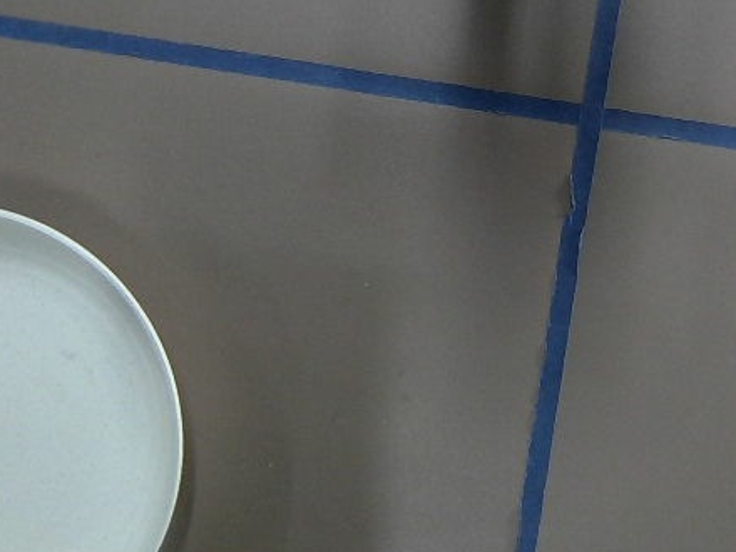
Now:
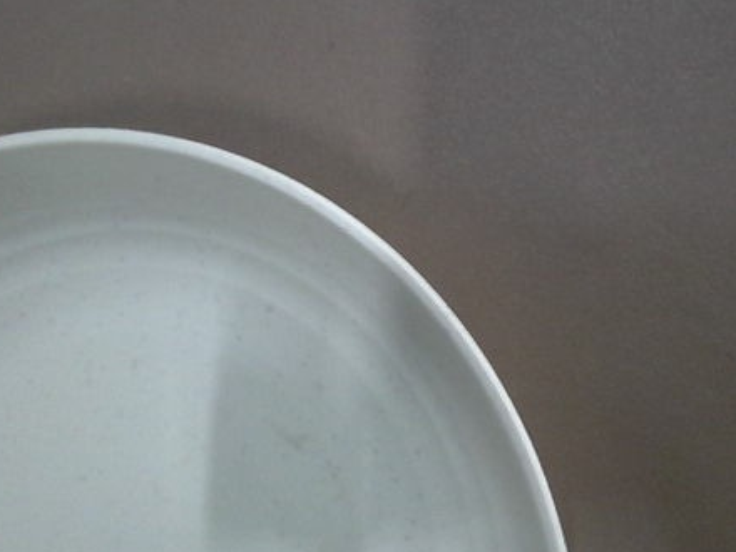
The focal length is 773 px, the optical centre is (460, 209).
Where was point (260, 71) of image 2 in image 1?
[58, 165]
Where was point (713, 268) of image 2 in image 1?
[281, 279]
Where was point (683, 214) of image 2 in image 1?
[269, 252]
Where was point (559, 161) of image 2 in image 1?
[211, 223]
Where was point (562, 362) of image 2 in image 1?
[207, 321]
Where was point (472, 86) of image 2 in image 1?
[170, 181]
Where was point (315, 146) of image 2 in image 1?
[87, 207]
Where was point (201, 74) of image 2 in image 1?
[26, 164]
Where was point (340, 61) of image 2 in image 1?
[102, 163]
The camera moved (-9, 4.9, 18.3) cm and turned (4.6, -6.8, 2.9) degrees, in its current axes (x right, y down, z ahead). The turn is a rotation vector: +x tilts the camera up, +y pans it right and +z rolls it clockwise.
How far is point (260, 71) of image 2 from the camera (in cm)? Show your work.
Same point in image 1: (58, 165)
Lens distortion: small
Corrected for the turn = (58, 165) rotated by (-4.6, 6.8, -2.9) degrees = (168, 245)
Parallax in y = 245 - 71 = 174 px
Pixels from centre = 245 - 209 = 36 px
Depth = (focal length * move down - pixels from centre * move ahead) / parallax = (773 * 4.9 - 36 * 18.3) / 174 = (3787.7 - 658.8) / 174 = 3128.9 / 174 = 18.0 cm
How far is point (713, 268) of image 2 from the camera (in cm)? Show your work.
Same point in image 1: (281, 279)
Lens distortion: small
Corrected for the turn = (281, 279) rotated by (-4.6, 6.8, -2.9) degrees = (379, 347)
Parallax in x = 379 - 713 = -334 px
Pixels from centre = 379 - 460 = -81 px
Depth = (focal length * move right - pixels from centre * move ahead) / parallax = (773 * (-9) - (-81) * 18.3) / (-334) = (-6957 - (-1482.3)) / (-334) = -5474.7 / (-334) = 16.4 cm
